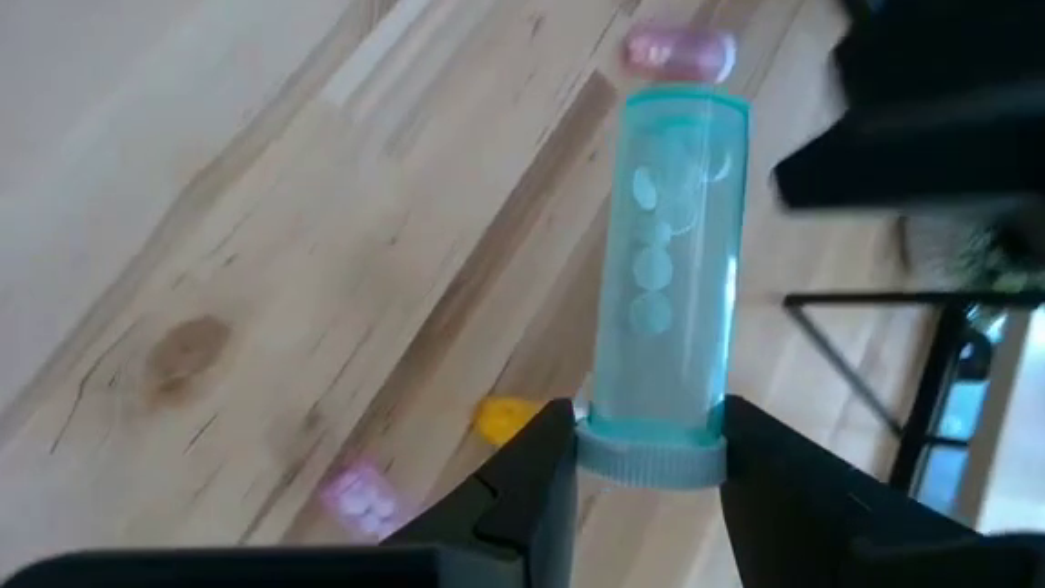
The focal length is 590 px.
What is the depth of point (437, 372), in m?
0.261
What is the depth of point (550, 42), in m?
0.293
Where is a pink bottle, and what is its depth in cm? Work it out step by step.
Location: (674, 53)
Edge pixels: (624, 49), (735, 56)
Size in the image = √((735 - 624)² + (56 - 49)²) = 111 px
True size ≈ 6.5 cm
Distance from the camera = focal length · true size / size in the image = 590 · 6.5 / 111 = 34.5 cm
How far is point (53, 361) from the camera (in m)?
0.184
